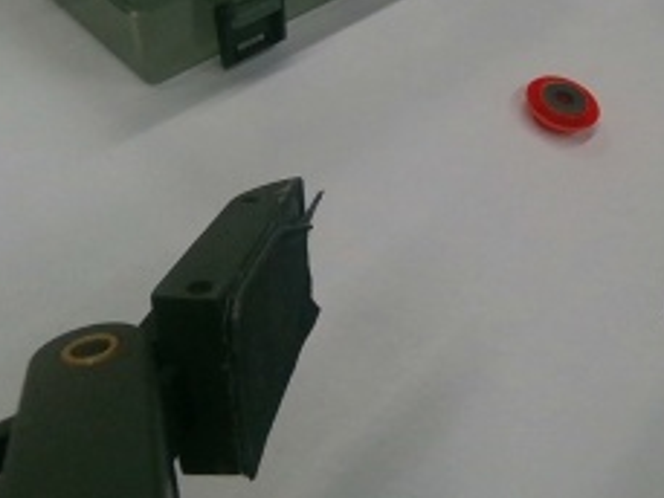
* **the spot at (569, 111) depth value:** 22.4 centimeters
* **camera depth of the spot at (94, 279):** 18.2 centimeters
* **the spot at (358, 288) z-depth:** 18.5 centimeters
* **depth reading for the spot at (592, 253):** 19.8 centimeters
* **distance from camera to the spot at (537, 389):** 17.1 centimeters
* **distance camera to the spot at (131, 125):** 21.3 centimeters
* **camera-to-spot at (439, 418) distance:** 16.5 centimeters
